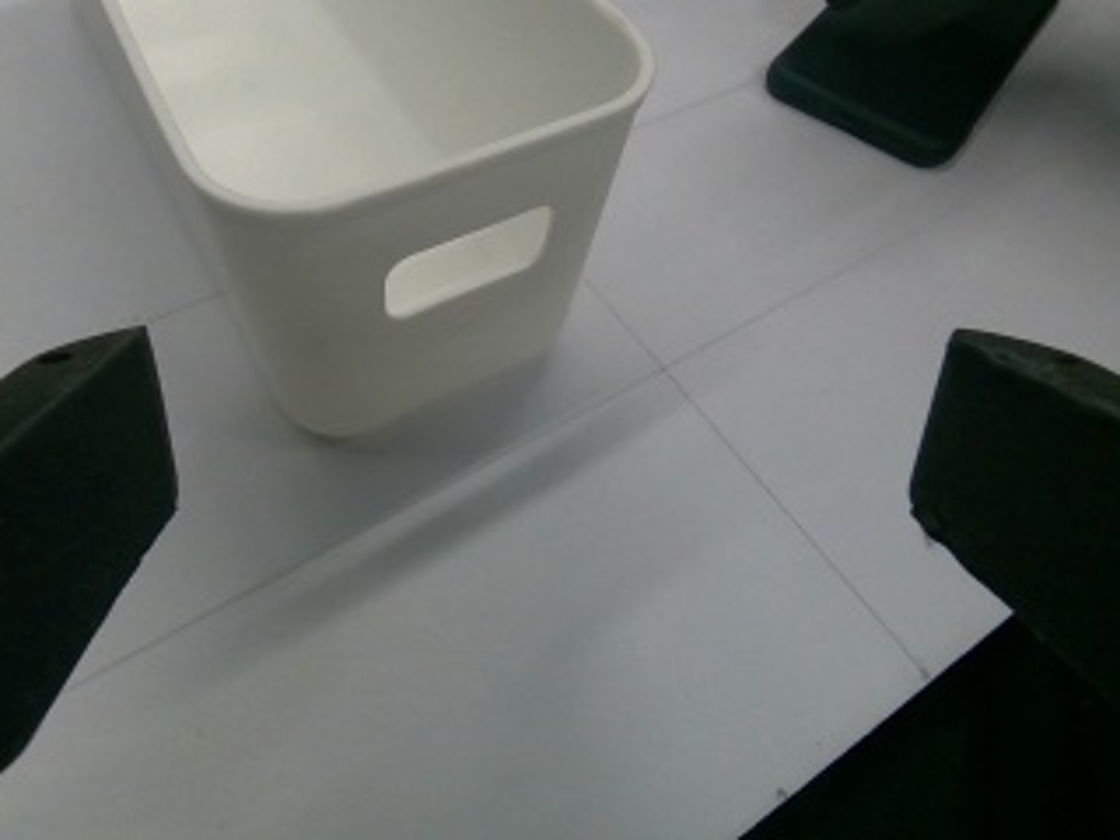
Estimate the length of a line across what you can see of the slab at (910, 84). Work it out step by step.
Actual size ≈ 9.6 cm
Edge pixels: (768, 84), (1002, 84)
Size in pixels = 1002 - 768 = 234 px
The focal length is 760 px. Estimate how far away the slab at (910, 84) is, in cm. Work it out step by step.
Distance = focal length * actual size / size in pixels = 760 * 9.6 / 234 = 31.2 cm
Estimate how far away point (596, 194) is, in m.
0.169
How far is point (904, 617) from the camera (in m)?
0.197
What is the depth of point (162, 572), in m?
0.189
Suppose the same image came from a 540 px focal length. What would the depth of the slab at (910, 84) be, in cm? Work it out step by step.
Distance = focal length * actual size / size in pixels = 540 * 9.6 / 234 = 22.2 cm
